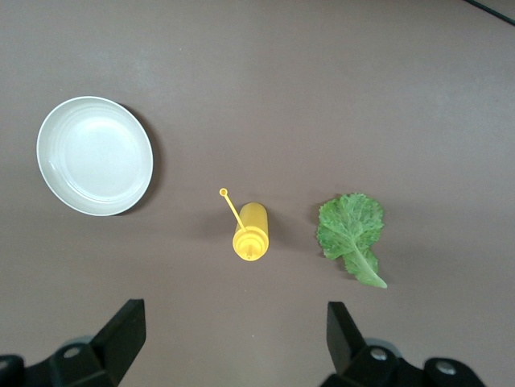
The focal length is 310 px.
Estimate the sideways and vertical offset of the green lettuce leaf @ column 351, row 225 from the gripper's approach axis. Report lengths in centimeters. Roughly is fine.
right by 17, then down by 3

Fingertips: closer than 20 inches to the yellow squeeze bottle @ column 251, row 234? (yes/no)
yes

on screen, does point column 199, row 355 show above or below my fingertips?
below

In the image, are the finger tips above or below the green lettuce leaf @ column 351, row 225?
below

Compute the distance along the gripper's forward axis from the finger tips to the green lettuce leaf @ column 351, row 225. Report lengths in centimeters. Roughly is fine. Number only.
36

